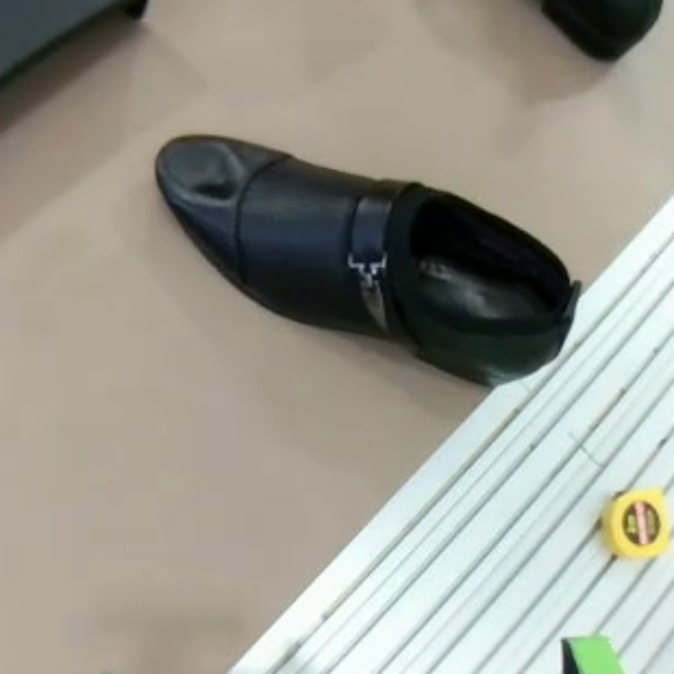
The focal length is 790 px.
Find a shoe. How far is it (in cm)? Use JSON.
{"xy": [403, 264], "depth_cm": 42.6}
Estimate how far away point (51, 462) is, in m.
0.45
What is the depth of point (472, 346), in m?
0.44
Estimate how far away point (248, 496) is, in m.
0.47
